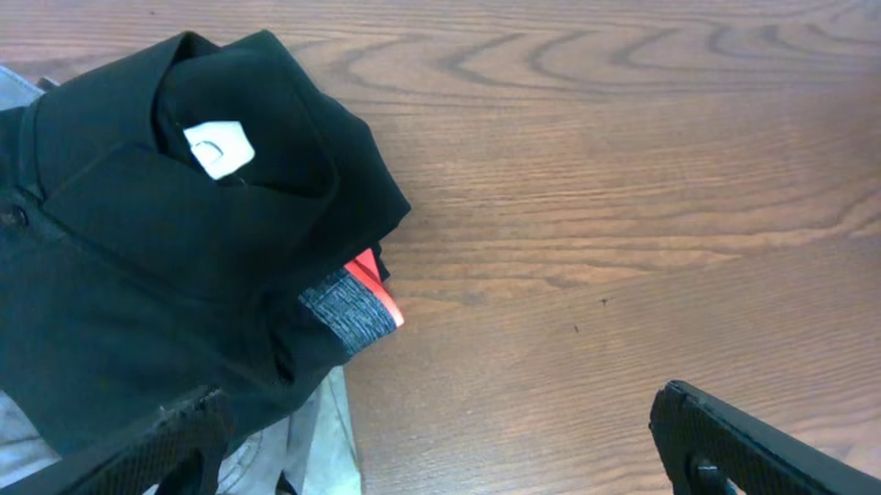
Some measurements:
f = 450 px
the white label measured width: 0.028 metres.
